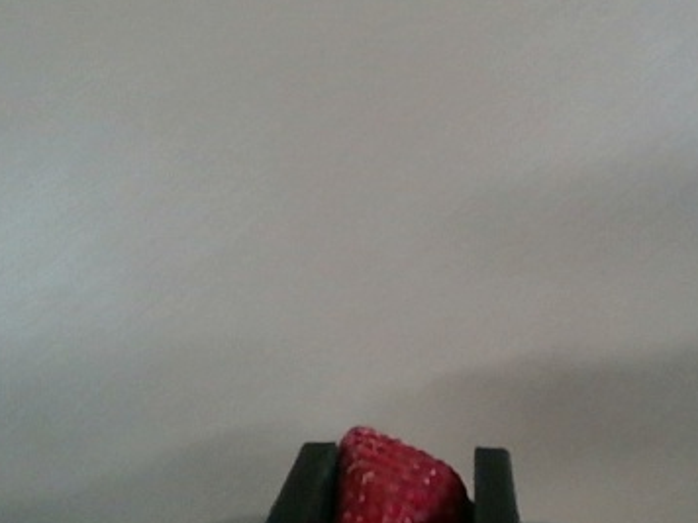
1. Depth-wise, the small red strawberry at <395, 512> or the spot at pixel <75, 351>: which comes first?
The nearer one is the small red strawberry at <395, 512>.
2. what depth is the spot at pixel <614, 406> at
230 millimetres, roughly.
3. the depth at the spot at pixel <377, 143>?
233 millimetres.
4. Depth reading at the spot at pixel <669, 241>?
It's about 227 millimetres away.
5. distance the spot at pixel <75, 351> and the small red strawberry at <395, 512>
Around 141 millimetres, point to point.
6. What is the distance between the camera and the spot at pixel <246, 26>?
Somewhere near 235 millimetres.
